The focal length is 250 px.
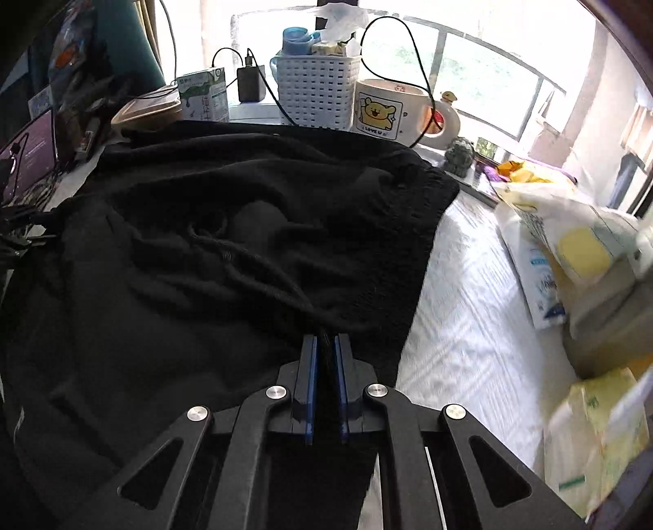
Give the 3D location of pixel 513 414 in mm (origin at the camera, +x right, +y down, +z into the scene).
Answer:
(118, 85, 107)

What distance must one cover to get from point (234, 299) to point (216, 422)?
0.261 ft

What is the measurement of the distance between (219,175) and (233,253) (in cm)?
8.0

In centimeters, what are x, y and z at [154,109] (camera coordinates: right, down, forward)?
(-27.8, -27.7, 26.9)

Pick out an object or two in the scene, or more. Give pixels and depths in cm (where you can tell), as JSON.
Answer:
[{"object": "black cable", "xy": [408, 82]}, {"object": "white tabletop", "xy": [469, 326], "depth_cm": 14.3}]

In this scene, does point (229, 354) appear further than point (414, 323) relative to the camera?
No

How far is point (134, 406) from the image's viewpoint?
0.314ft

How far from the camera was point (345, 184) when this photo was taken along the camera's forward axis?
17.7cm

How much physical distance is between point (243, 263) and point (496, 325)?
0.173 meters

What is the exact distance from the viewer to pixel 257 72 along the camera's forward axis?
0.284 metres

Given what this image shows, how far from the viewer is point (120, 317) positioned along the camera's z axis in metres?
0.124

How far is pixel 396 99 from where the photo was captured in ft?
0.740

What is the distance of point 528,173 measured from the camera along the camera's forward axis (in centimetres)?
17.3

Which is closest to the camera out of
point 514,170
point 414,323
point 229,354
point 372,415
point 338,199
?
point 372,415

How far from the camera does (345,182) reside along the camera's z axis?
0.590 feet

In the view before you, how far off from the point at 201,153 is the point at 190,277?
164mm

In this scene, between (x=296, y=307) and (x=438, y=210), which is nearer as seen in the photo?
(x=296, y=307)

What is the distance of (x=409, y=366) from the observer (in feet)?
0.425
